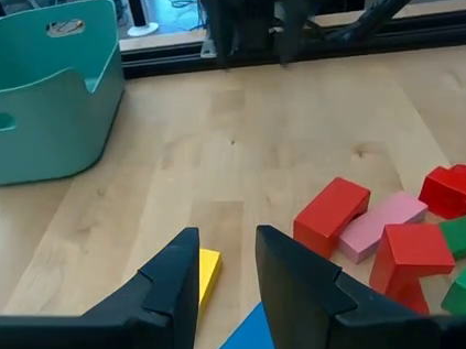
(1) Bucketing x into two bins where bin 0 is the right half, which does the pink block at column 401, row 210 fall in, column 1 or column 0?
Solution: column 0
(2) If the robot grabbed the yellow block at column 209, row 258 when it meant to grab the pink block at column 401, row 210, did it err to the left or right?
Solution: left
